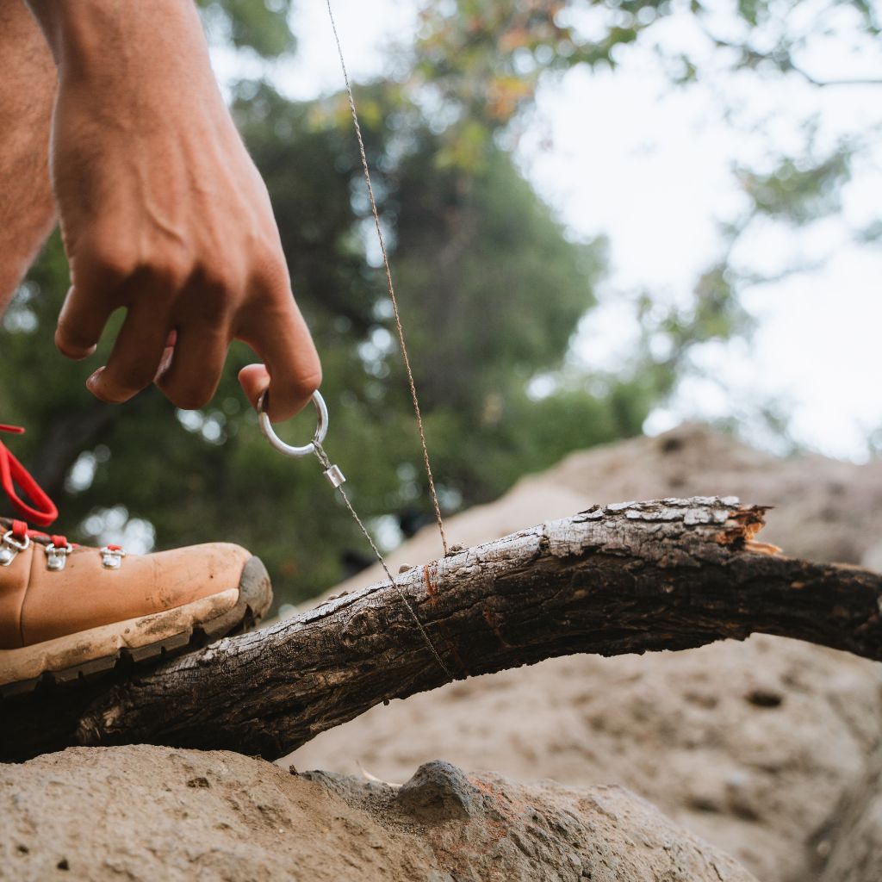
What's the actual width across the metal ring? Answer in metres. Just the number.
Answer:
0.029
